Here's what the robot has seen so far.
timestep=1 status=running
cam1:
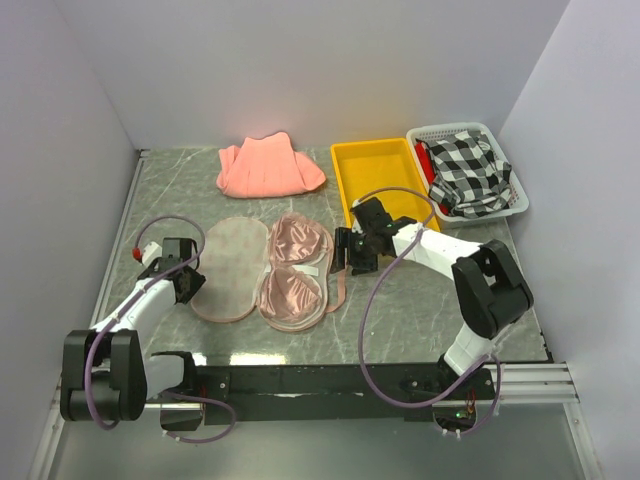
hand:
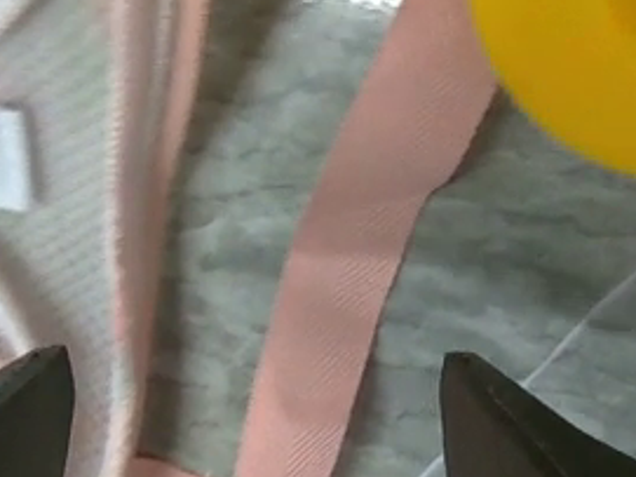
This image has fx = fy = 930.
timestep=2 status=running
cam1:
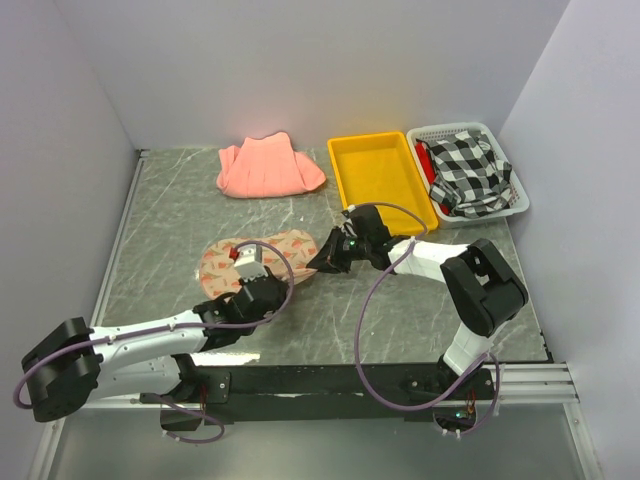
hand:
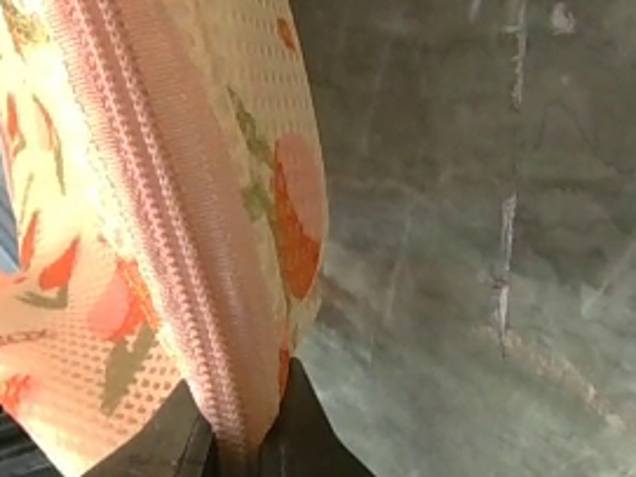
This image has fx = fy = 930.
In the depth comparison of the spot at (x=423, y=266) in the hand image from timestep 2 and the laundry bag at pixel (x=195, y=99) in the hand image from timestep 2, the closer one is the laundry bag at pixel (x=195, y=99) in the hand image from timestep 2.
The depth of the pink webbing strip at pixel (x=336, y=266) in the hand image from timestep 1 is 18 cm.
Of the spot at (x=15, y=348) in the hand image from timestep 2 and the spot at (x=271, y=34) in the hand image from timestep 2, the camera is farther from the spot at (x=15, y=348) in the hand image from timestep 2.
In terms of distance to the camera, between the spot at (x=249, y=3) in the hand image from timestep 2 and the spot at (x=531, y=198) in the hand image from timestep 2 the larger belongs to the spot at (x=531, y=198) in the hand image from timestep 2.
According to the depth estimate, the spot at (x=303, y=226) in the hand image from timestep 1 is 18 cm from the camera.
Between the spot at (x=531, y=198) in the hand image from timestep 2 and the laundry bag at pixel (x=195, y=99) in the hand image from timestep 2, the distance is 10 cm.
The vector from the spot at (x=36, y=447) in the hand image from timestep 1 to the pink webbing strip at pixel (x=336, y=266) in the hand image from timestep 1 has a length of 7 cm.
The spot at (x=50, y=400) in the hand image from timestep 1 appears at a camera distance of 14 cm.
